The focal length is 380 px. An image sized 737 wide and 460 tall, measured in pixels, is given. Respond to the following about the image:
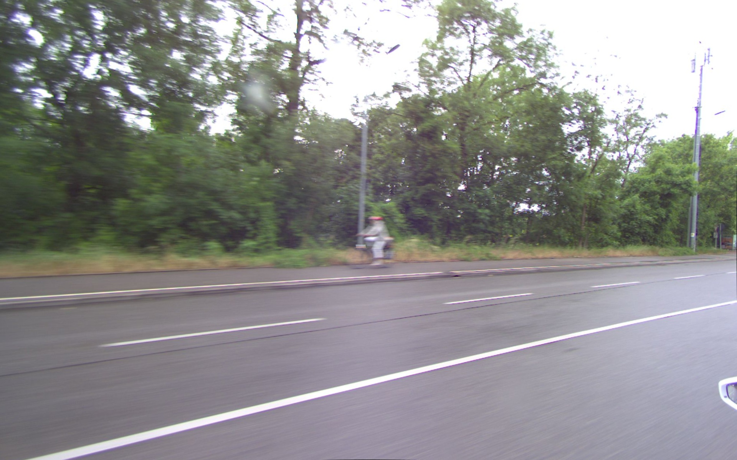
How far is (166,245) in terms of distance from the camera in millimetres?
13637

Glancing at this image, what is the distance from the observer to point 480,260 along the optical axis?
16.5m

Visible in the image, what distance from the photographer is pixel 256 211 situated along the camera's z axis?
46.6 ft

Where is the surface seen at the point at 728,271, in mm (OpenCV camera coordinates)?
(15796, 1632, 16700)

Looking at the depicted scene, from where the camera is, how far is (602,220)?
27.8 m

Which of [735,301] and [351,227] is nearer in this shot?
[735,301]

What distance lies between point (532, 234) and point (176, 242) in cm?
2170

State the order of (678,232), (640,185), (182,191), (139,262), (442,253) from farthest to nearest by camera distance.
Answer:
(678,232) → (640,185) → (442,253) → (182,191) → (139,262)

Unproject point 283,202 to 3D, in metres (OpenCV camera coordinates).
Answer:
(-3.59, -1.18, 15.44)

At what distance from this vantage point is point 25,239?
38.3ft

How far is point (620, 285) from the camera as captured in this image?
440 inches

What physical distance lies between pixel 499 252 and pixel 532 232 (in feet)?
34.3

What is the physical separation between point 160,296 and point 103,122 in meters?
8.89

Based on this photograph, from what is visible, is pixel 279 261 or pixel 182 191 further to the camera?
pixel 182 191

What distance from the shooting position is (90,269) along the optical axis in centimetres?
996

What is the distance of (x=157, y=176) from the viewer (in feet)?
39.6

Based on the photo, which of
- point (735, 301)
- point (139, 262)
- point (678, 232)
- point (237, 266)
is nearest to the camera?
point (735, 301)

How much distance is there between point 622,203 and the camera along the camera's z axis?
29.7 m

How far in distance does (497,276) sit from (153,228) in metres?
11.7

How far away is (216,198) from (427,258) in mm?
8644

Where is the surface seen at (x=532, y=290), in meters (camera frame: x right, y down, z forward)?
(4.15, 1.43, 9.74)

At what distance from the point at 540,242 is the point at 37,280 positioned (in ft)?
85.7

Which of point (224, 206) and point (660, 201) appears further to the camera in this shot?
point (660, 201)
